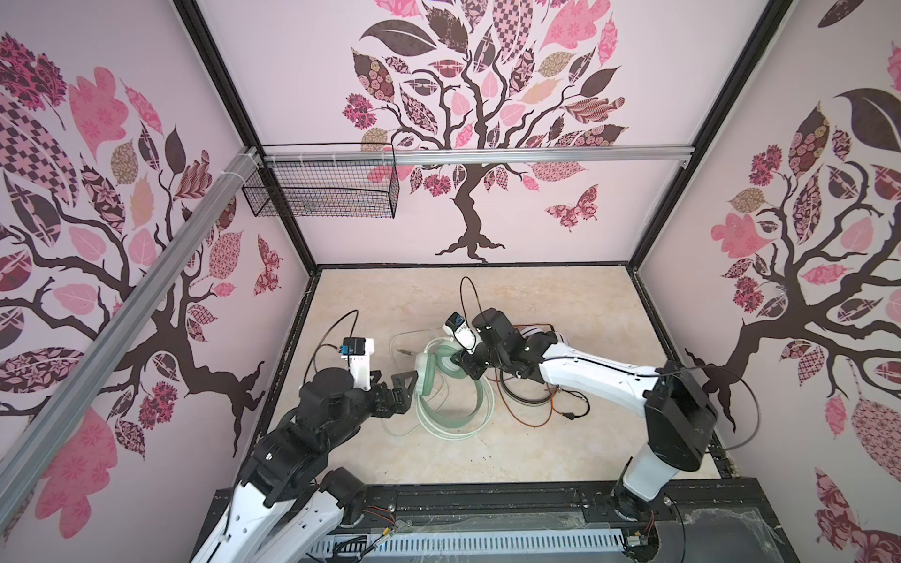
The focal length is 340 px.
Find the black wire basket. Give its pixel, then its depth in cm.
(323, 180), 95.8 cm
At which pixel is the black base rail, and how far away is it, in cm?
(745, 529), 73.3 cm
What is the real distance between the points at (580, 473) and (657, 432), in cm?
41.4
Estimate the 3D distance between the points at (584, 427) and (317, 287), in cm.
94.4
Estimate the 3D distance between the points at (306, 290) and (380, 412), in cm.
78.8
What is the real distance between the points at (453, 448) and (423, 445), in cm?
7.6
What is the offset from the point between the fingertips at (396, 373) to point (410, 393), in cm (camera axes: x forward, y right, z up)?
-6.2, 3.6, -2.3
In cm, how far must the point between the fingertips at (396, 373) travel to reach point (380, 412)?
10.6
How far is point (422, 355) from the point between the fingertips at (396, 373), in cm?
11.8
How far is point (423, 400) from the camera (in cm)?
77.0
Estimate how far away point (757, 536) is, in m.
0.72
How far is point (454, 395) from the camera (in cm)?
92.0
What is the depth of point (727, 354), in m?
0.86
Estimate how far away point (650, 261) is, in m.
1.21
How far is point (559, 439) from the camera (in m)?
0.85
